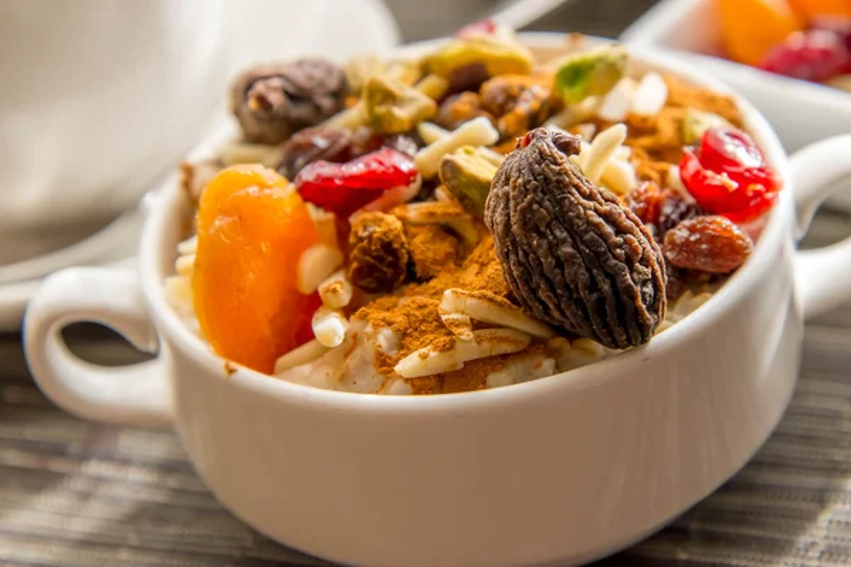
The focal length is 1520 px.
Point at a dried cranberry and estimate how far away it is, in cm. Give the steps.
Position in the image: (355, 180)
Endpoints: (299, 192), (414, 166)
Size in the image = √((414 − 299)² + (192 − 166)²) = 118 px
Real size ≈ 2.0 cm
Depth = focal length × real size ÷ size in the image = 1520 × 2.0 ÷ 118 = 25.8 cm
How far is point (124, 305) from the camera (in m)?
0.274
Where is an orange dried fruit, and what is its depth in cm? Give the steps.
Position in the image: (253, 267)
Endpoints: (248, 166), (256, 369)
Size in the image = √((256 − 248)² + (369 − 166)²) = 203 px
Real size ≈ 3.3 cm
Depth = focal length × real size ÷ size in the image = 1520 × 3.3 ÷ 203 = 24.7 cm
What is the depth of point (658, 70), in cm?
29.2
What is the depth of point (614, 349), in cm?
23.0
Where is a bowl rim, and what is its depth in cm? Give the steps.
Position in the image: (461, 401)
Endpoints: (155, 322), (785, 237)
Size in the image = √((785 − 155)² + (322 − 237)²) = 636 px
Real size ≈ 10.0 cm
Depth = focal length × real size ÷ size in the image = 1520 × 10.0 ÷ 636 = 23.9 cm
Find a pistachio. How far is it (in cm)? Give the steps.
Position in the image: (480, 55)
Endpoints: (423, 60), (531, 55)
Size in the image = √((531 − 423)² + (60 − 55)²) = 108 px
Real size ≈ 2.0 cm
Depth = focal length × real size ÷ size in the image = 1520 × 2.0 ÷ 108 = 28.1 cm
